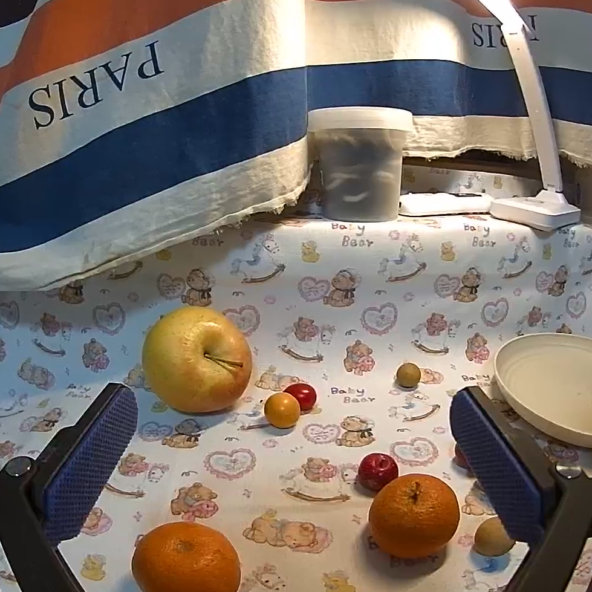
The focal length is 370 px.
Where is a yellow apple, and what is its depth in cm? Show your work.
Location: (196, 360)
Edges: (157, 322), (236, 400)
Apparent size = sqrt((236 - 157)^2 + (400 - 322)^2) = 111 px
Physical size ≈ 8.7 cm
Distance = focal length * physical size / apparent size = 370 * 8.7 / 111 = 29.0 cm
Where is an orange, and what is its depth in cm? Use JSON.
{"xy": [183, 564], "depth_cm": 12.0}
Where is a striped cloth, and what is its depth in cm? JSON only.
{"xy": [89, 70], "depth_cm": 24.7}
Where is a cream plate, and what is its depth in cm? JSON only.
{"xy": [580, 389], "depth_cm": 26.8}
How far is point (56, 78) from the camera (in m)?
0.231
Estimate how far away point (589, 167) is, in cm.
35.7
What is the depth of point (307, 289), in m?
0.341
